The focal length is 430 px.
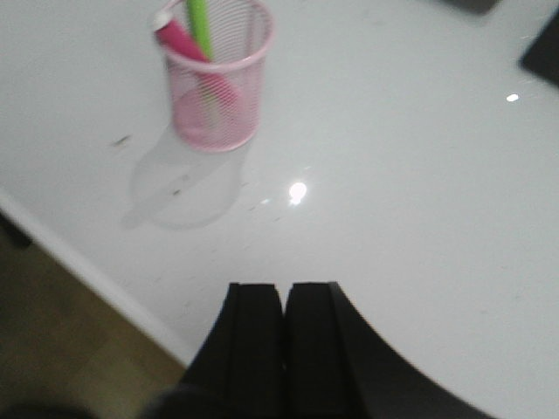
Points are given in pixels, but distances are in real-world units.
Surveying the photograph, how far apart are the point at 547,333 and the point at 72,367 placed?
3.164 ft

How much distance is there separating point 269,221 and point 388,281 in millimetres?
104

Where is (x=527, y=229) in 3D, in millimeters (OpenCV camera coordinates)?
(211, 25, 366)

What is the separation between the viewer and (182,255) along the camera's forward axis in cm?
33.2

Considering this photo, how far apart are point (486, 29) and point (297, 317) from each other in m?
0.52

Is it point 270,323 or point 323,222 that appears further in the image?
point 323,222

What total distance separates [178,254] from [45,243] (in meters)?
0.10

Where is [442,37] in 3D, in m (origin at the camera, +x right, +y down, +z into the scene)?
(0.186, -0.181, 0.487)

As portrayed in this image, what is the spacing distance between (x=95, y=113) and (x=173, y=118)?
7.8 centimetres

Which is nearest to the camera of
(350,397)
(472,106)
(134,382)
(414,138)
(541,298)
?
(350,397)

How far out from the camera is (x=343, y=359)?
0.09 meters

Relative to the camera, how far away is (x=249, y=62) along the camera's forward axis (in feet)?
1.00

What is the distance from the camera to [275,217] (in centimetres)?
35.5

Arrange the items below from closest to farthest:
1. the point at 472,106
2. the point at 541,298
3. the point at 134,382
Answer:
the point at 541,298
the point at 472,106
the point at 134,382

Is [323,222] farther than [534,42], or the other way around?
[534,42]

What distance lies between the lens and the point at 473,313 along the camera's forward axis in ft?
1.06

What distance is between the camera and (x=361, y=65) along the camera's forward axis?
45.6 cm

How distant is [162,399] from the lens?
0.08m

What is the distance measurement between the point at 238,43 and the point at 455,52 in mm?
254

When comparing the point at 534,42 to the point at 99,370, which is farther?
the point at 99,370

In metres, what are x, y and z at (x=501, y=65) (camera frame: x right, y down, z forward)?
(0.244, -0.145, 0.471)

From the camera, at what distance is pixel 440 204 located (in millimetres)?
373

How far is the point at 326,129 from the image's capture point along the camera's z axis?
0.41m
